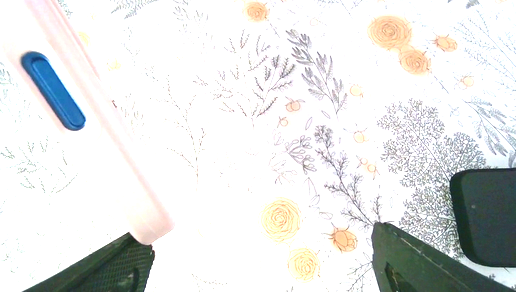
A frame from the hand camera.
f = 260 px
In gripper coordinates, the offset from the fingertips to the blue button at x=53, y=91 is 50 millimeters left, 57 millimeters up and 12 millimeters back.
